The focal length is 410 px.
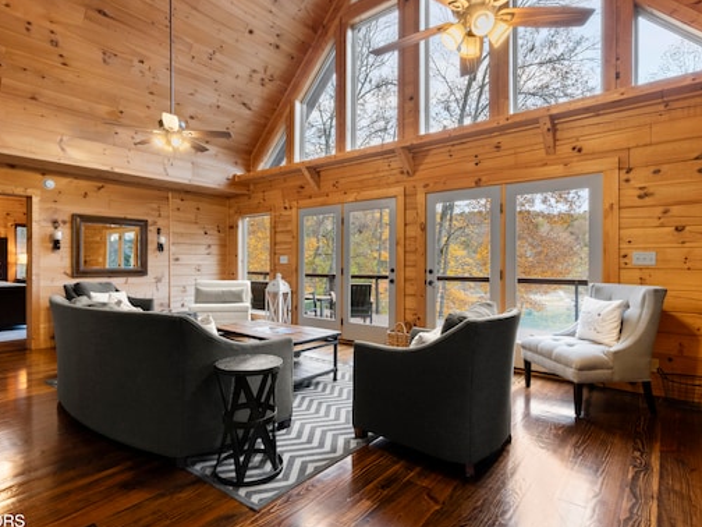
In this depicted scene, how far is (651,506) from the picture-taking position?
2.06 m

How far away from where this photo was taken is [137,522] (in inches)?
74.7

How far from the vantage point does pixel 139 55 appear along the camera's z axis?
5095 millimetres

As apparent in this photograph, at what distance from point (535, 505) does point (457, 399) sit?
23.1 inches

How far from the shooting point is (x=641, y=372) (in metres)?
3.24

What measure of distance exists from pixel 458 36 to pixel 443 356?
2.12 metres

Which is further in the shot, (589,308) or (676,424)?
(589,308)

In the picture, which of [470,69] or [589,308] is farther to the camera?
[589,308]

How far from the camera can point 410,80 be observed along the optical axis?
533 centimetres

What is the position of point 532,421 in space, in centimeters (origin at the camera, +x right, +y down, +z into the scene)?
(136, 118, 313)

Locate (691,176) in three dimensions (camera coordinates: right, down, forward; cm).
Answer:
(296, -76, 358)

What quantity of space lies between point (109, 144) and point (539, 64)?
5545 mm

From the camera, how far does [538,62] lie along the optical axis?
14.9ft

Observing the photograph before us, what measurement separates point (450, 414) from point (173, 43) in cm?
543

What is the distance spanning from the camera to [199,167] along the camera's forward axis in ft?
21.6

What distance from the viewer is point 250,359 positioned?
7.92 ft

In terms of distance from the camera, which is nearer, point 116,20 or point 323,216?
point 116,20

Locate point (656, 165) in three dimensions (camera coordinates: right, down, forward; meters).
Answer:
(2.78, -0.90, 3.74)

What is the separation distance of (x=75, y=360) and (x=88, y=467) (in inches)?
31.1

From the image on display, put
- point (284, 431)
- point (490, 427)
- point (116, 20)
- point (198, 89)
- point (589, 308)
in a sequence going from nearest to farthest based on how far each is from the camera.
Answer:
point (490, 427), point (284, 431), point (589, 308), point (116, 20), point (198, 89)

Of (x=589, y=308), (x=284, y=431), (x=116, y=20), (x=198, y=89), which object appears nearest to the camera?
(x=284, y=431)

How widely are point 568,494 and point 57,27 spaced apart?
6182 mm

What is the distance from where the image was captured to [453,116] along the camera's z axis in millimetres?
5133
